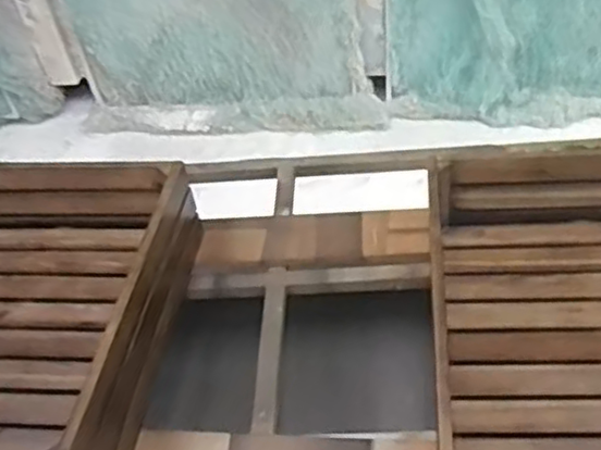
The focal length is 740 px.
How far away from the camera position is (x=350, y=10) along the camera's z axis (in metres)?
2.345

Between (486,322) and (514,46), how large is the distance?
1.462 metres

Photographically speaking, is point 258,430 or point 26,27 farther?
point 26,27

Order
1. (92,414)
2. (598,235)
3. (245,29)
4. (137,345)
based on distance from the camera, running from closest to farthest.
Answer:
1. (92,414)
2. (137,345)
3. (598,235)
4. (245,29)

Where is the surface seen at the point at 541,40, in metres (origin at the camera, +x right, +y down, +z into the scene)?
(0.751, -0.572, 2.264)

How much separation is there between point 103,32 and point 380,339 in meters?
1.674

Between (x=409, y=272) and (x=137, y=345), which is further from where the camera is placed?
(x=409, y=272)

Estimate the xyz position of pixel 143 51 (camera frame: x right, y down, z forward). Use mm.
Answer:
(-515, -571, 2496)

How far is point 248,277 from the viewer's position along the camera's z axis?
4.111ft

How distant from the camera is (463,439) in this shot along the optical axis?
93.0cm

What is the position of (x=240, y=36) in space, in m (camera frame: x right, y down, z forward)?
(-0.190, -0.605, 2.411)

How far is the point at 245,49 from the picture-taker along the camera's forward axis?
2441mm

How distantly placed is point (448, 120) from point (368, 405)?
1.497 meters

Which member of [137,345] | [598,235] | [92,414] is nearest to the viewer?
[92,414]

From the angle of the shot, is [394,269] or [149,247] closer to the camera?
[149,247]

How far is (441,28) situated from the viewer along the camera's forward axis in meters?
2.302

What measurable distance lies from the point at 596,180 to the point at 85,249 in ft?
2.798

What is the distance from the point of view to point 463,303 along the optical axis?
107.5cm

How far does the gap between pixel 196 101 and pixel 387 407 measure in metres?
1.646

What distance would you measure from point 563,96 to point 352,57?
713mm

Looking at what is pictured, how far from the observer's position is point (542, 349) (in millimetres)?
1004

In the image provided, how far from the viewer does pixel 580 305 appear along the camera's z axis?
3.455 ft

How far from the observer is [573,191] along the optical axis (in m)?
1.156
